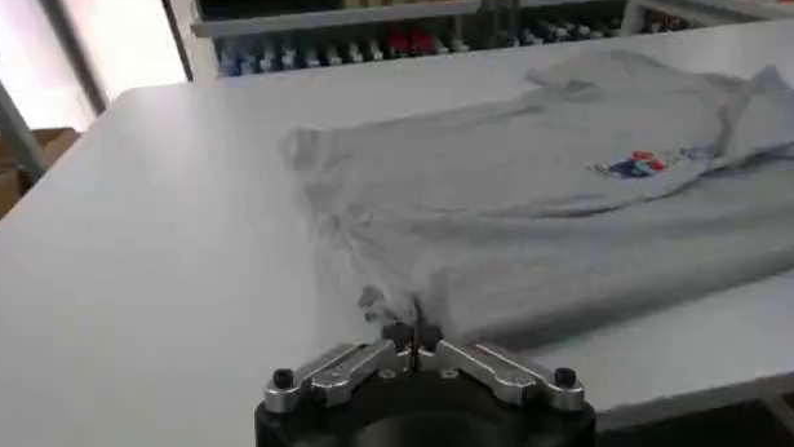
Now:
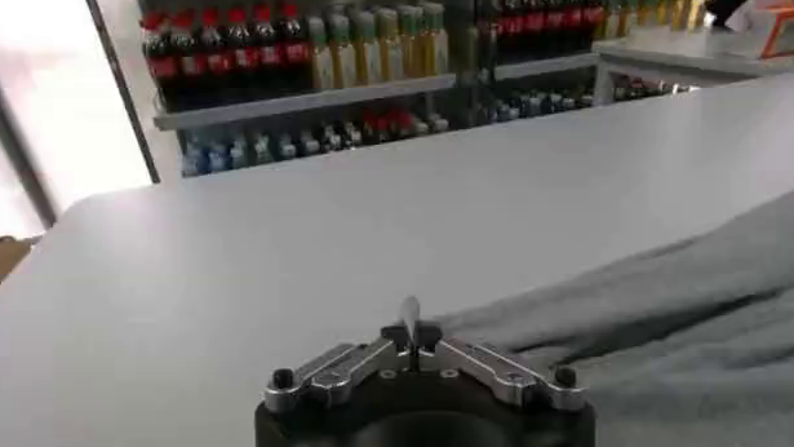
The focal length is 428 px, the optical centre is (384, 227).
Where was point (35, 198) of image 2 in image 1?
[90, 95]
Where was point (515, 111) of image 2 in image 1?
[540, 40]
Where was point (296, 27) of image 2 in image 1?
out of view
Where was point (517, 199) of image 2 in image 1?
[454, 114]
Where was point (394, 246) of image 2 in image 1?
[345, 139]
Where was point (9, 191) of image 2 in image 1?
[68, 86]
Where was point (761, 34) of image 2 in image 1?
out of view
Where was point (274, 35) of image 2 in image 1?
out of view
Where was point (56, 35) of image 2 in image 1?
out of view
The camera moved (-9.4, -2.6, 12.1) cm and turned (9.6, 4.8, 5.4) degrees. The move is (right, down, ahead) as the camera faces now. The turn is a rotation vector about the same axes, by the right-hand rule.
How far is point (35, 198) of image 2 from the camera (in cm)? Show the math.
In image 1: (90, 95)
Lens distortion: small
With the camera's turn undone = (90, 95) rotated by (-9.6, -4.8, -5.4) degrees = (36, 195)
Parallax in y = 195 - 198 = -3 px, too small to triangulate
Depth ≈ 173.6 cm
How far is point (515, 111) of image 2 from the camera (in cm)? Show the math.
In image 1: (540, 40)
Lens distortion: small
With the camera's turn undone = (540, 40) rotated by (-9.6, -4.8, -5.4) degrees = (479, 113)
Parallax in x = 479 - 515 = -36 px
Pixels from centre = 479 - 384 = 95 px
Depth = (focal length * move right - pixels from centre * move ahead) / parallax = (428 * (-9.4) - 95 * 12.1) / (-36) = (-4023.2 - 1149.5) / (-36) = -5172.7 / (-36) = 143.7 cm
